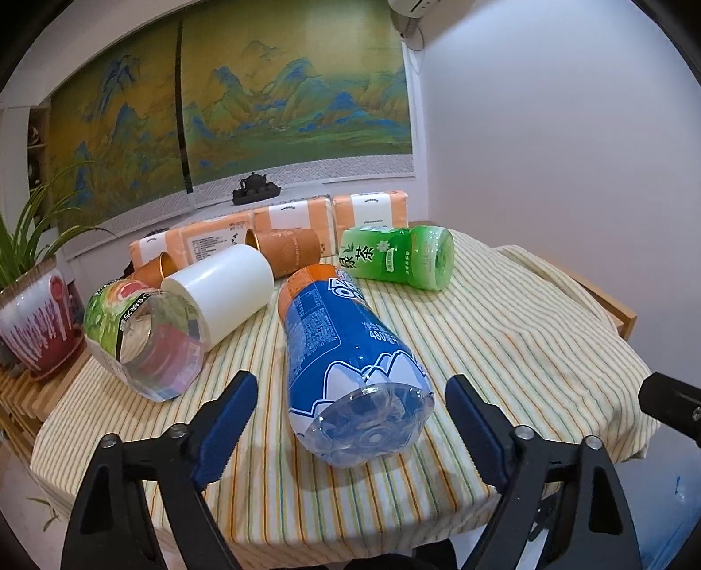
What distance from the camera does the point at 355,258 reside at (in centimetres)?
30.1

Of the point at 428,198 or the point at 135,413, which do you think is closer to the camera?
the point at 135,413

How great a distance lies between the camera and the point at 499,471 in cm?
5.7

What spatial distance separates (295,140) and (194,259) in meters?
1.459

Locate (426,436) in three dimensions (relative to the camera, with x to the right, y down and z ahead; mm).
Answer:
(43, 84, 132)

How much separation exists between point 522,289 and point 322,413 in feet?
0.878

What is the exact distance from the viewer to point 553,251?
78.2 centimetres

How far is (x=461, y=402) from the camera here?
9.2 centimetres

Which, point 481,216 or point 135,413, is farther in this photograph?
point 481,216

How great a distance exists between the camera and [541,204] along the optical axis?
0.797 m

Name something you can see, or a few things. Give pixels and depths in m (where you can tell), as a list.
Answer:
- potted plant [36, 324]
- clear fruit-label cup [147, 342]
- green tea cup [399, 258]: 0.268 m
- white cup [226, 293]: 0.213 m
- striped tablecloth [505, 351]: 0.183 m

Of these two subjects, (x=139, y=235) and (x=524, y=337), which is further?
(x=139, y=235)

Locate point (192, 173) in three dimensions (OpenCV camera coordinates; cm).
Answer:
(-104.1, -75.1, 147.3)

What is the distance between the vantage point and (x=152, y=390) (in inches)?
5.63

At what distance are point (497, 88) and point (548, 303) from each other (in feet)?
3.659

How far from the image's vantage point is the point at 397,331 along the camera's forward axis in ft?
0.739

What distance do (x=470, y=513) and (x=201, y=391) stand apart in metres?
0.199

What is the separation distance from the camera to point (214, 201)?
5.208ft
